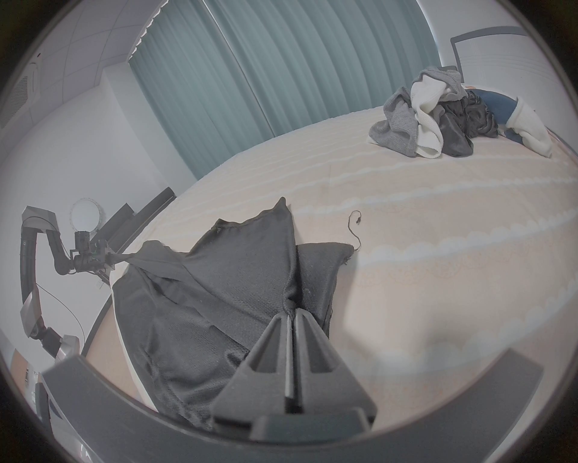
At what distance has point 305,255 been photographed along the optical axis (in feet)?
0.413

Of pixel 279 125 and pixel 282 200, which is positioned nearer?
pixel 282 200

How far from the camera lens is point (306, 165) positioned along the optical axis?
329 mm

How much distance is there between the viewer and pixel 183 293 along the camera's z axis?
0.504 feet

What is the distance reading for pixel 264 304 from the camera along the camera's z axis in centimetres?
10.7

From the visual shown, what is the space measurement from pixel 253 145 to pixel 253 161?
122.5 cm

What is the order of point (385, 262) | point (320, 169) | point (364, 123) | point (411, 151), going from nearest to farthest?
point (385, 262) → point (411, 151) → point (320, 169) → point (364, 123)

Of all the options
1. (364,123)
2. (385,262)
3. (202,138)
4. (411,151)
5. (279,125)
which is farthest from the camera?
(202,138)

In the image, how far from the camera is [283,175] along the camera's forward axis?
0.337 metres

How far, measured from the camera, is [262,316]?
0.331 feet

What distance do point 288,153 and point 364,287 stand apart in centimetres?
49.4

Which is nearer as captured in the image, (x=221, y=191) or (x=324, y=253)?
(x=324, y=253)

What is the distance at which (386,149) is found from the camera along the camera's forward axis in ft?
0.816

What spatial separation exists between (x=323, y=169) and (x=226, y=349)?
0.292 metres

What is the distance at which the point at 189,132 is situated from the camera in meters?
1.689

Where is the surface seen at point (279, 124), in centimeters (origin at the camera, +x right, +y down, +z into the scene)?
(-8.9, -108.7, 138.7)

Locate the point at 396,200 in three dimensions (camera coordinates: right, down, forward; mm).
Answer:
(118, -34, 148)

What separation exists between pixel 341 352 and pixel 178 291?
188 millimetres

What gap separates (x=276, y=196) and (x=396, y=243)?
0.667ft

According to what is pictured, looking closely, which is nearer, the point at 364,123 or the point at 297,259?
the point at 297,259

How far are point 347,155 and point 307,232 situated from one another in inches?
8.47

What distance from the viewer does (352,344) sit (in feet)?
0.259

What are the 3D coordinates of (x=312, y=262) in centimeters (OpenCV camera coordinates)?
(1.8, 2.4, 11.7)
